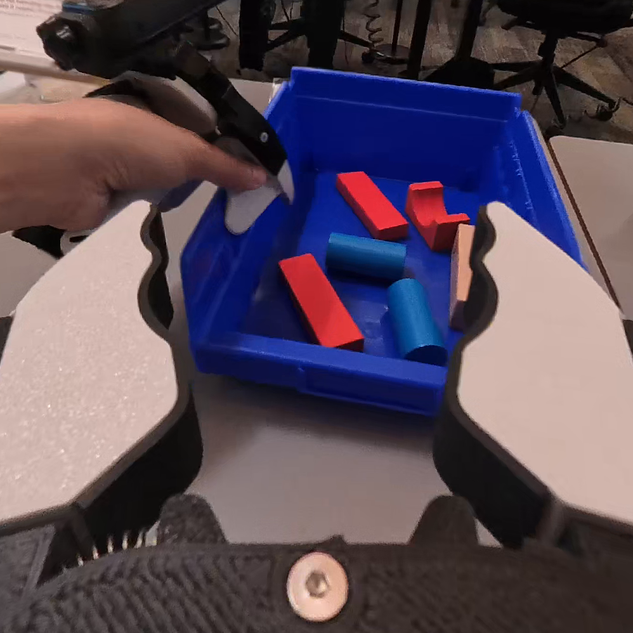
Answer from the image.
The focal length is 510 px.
Please determine how far apart the spot at pixel (177, 359) and the spot at pixel (524, 498) are.
A: 0.052 m
B: 0.025 m
Answer: A
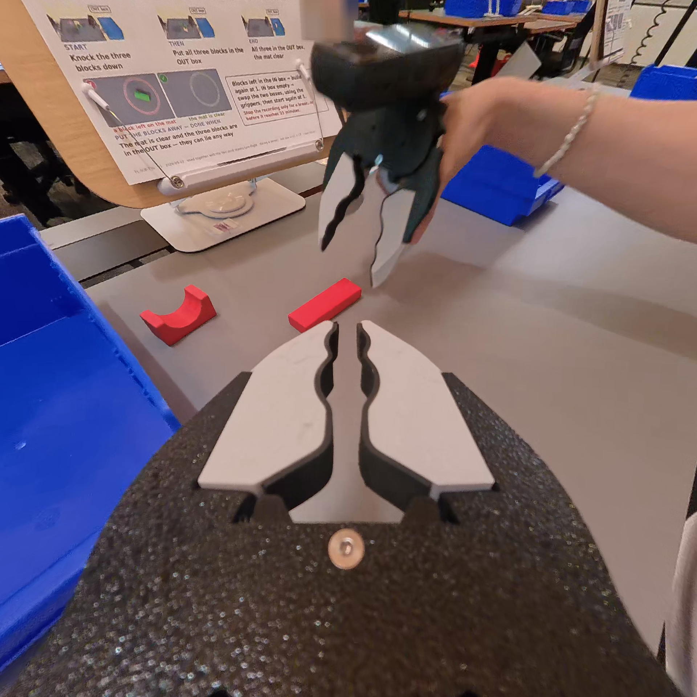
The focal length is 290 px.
Please determine how far apart the white stand at pixel (222, 211) and the flat red block at pixel (325, 305) are.
A: 0.422 m
B: 0.269 m
Answer: B
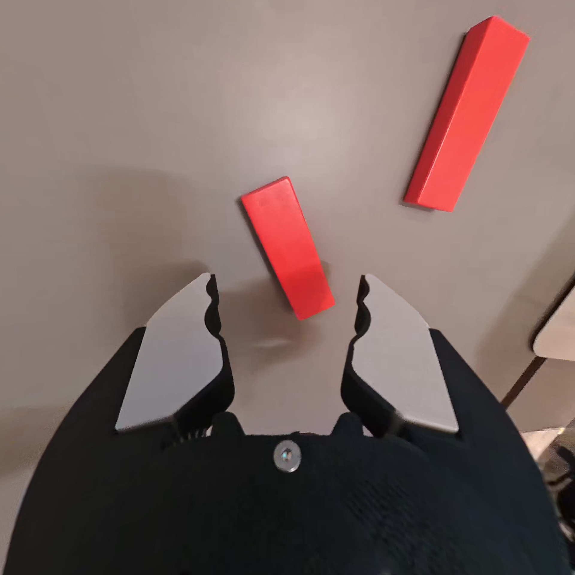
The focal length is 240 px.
Please determine how far apart the grey tabletop at pixel (155, 124) and the spot at pixel (166, 87) are. Report lengths in m.
Answer: 0.017 m.
